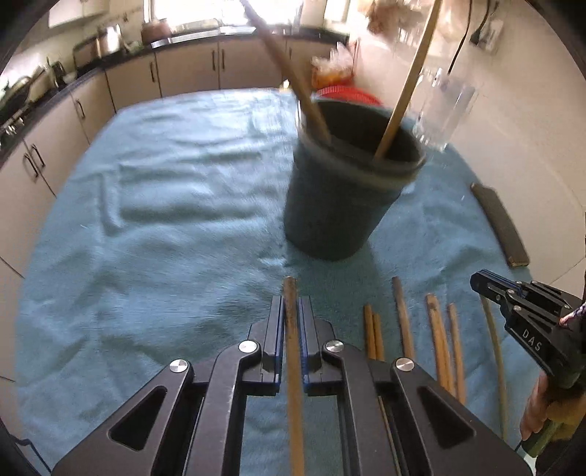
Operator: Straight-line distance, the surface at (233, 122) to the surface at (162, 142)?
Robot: 10.5 centimetres
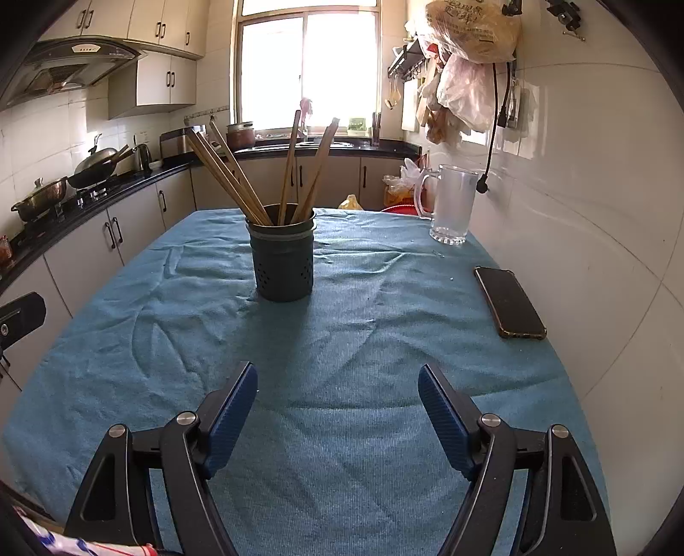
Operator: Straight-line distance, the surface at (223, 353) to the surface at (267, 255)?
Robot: 11.7 centimetres
